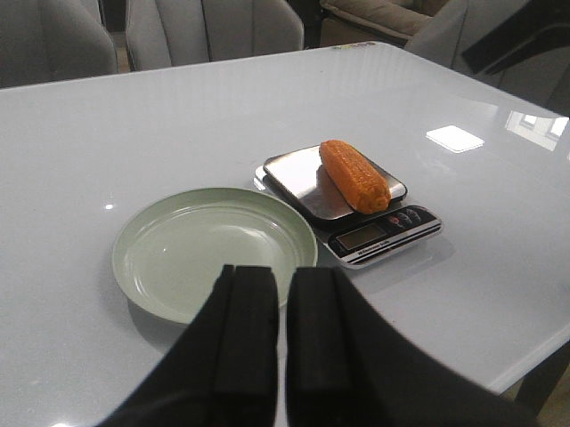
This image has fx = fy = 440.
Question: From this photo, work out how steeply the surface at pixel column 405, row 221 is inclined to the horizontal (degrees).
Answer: 2°

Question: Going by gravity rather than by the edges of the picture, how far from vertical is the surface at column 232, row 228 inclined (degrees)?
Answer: 86°

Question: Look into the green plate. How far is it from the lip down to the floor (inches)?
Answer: 0.9 inches

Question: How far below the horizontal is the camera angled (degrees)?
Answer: 38°

